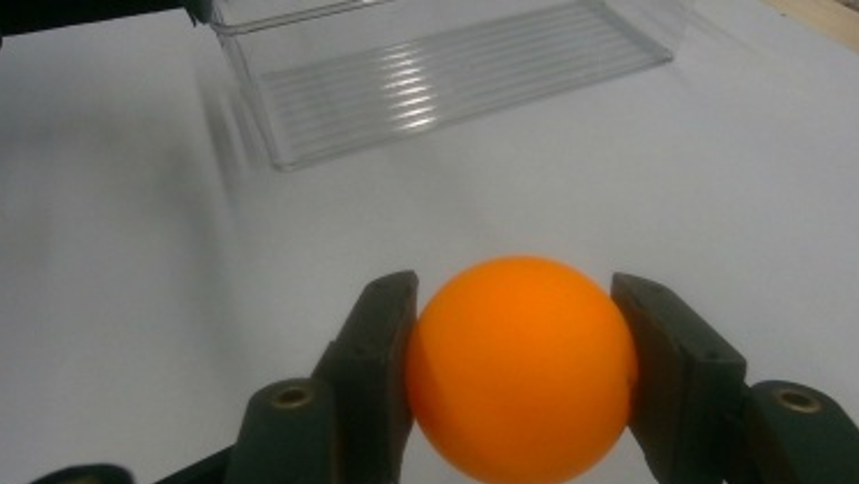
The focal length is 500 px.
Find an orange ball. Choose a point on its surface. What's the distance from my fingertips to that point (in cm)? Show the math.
Where the fingertips would meet: at (506, 305), depth ~ 11.2 cm
Orange ball: at (519, 351), depth ~ 6.3 cm
Ahead = object depth - fingertip depth = 6.3 - 11.2 = -4.9 cm
Right of the fingertips ~ -0.2 cm
Down from the fingertips ~ 0.3 cm
Total distance = sqrt(ahead**2 + right**2 + down**2) = sqrt((-4.9)**2 + (-0.2)**2 + 0.3**2) = 4.9 cm
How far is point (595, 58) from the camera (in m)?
0.308
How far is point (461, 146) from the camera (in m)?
0.264
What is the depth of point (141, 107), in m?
0.286
